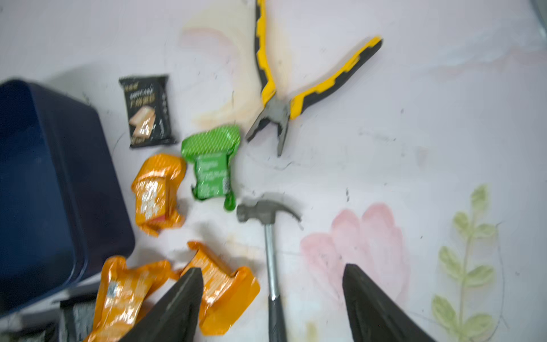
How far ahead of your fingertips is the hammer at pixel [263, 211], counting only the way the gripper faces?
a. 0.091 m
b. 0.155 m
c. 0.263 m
a
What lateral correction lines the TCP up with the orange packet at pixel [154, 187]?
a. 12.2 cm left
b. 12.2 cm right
a
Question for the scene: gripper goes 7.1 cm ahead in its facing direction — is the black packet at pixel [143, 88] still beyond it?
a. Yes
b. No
a
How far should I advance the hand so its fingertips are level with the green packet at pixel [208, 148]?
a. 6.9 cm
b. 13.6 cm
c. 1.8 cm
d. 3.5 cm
b
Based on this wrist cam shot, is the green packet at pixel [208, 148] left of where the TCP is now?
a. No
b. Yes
b
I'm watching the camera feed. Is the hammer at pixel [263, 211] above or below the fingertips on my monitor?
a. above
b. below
a
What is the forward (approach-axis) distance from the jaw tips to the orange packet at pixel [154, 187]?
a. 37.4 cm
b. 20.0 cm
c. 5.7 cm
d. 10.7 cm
d
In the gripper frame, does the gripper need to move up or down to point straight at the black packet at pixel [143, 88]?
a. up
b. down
a
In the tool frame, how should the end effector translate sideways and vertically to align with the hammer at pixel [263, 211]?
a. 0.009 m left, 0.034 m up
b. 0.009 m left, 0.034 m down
b
